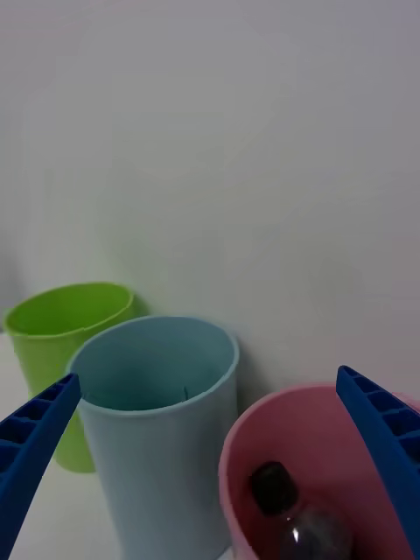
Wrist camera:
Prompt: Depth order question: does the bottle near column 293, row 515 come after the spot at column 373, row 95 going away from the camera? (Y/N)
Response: Y.

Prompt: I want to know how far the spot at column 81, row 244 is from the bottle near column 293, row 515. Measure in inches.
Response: About 19.2 in.

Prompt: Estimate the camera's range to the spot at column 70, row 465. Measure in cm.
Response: About 47.6 cm.

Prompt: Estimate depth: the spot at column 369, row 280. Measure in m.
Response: About 0.257 m.

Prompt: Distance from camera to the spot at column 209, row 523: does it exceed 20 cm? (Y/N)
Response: Y.

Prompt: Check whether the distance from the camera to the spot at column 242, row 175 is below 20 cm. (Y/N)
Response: N.

